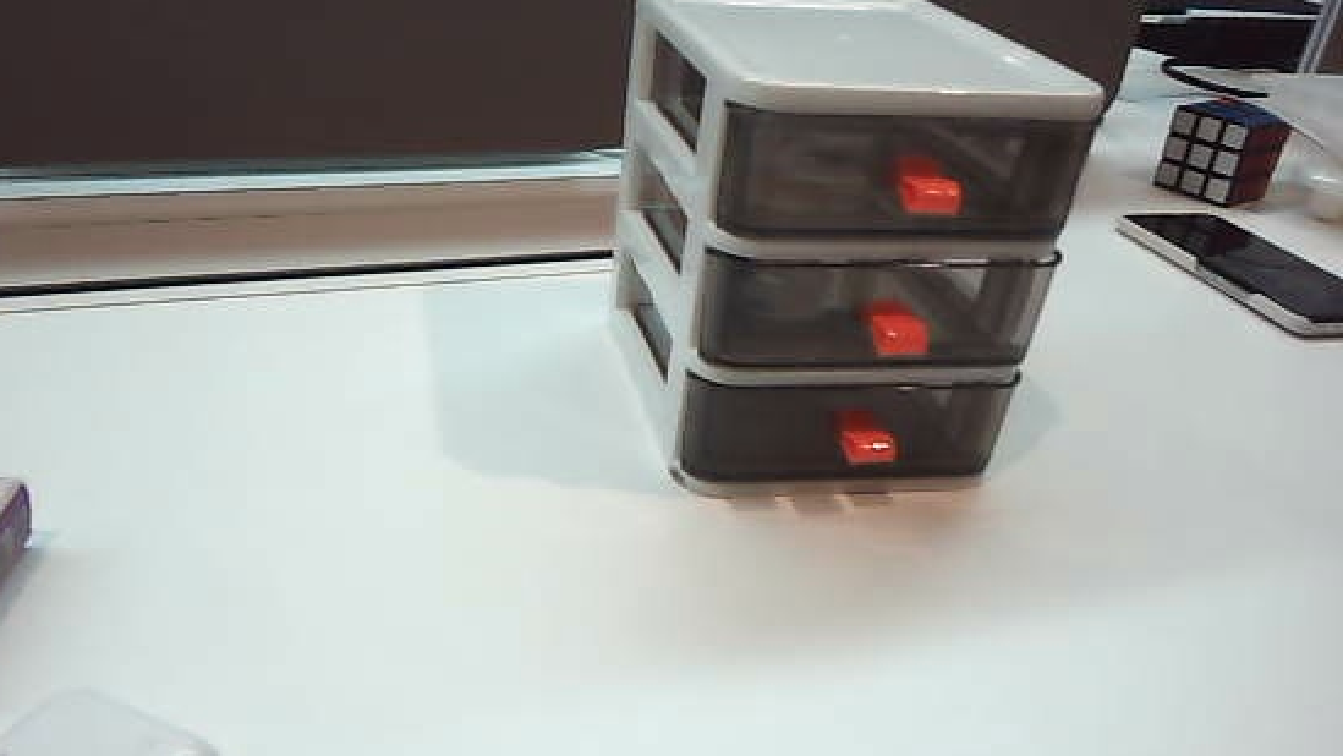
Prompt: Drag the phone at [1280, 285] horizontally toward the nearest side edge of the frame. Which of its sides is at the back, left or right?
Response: left

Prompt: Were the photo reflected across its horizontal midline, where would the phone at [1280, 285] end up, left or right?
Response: right

